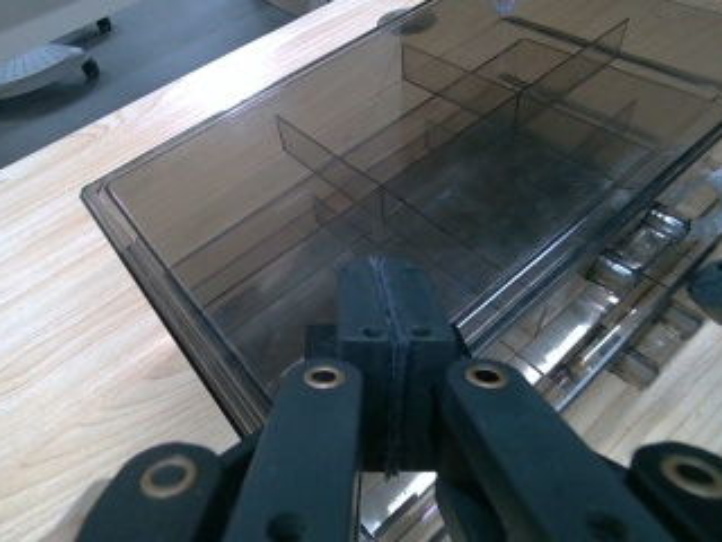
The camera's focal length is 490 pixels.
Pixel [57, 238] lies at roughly 29.0 centimeters from the camera.
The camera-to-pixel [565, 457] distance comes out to 5.7 centimeters.
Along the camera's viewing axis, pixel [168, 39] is 162.5 centimeters out.
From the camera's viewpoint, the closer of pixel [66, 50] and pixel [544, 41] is pixel [544, 41].
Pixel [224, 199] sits 19.1 centimeters from the camera.
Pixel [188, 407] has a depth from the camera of 21.6 centimeters.
